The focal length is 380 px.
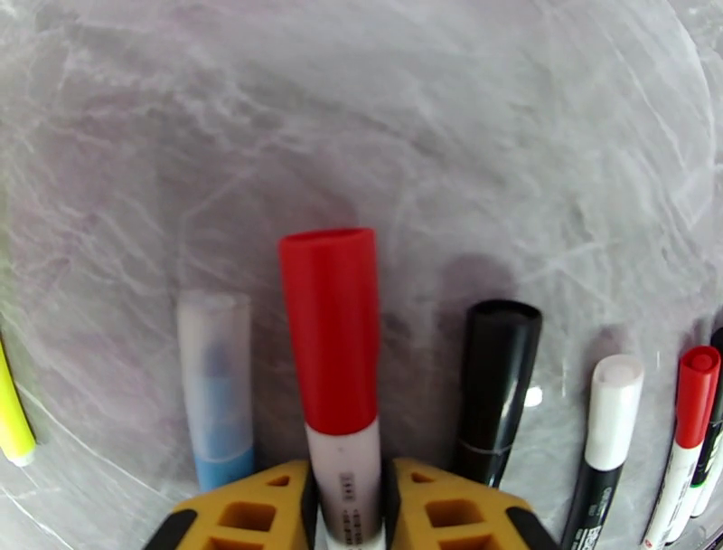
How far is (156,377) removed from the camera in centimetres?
8.3

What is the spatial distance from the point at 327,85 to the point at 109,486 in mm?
137

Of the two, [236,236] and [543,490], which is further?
[543,490]

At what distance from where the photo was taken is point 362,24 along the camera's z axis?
0.212ft

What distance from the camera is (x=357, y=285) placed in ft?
0.211

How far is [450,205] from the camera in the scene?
7.5cm

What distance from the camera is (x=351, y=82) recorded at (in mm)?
68

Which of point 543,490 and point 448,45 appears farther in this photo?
point 543,490

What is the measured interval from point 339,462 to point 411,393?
2.4 cm

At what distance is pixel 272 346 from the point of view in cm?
8.1

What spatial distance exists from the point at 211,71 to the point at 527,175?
0.071 metres

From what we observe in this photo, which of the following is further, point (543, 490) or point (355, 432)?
point (543, 490)

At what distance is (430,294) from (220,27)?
2.96 inches

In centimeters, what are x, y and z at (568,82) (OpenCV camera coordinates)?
(5.1, -4.7, 6.8)

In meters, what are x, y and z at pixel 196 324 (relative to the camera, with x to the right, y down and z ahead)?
(-0.034, 0.009, 0.078)

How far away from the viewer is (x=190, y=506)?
61 millimetres

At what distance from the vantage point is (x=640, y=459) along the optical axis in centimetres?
9.9
